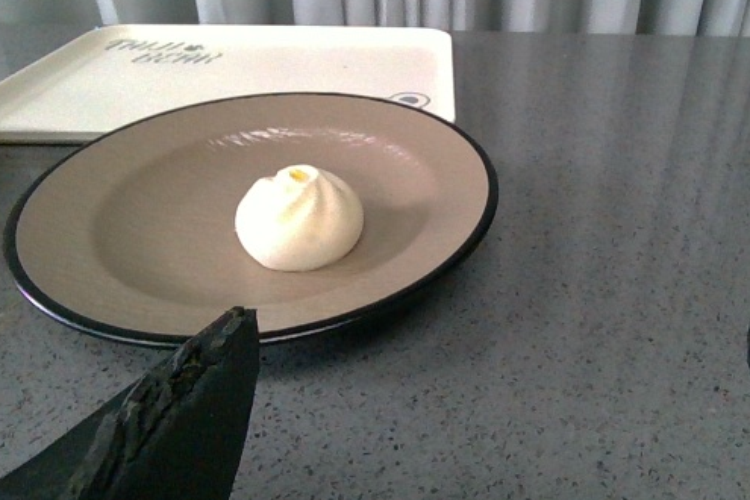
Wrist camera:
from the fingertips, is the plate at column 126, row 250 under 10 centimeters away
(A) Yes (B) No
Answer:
(B)
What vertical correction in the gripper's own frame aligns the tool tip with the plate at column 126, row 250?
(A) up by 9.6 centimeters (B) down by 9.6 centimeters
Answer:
(B)
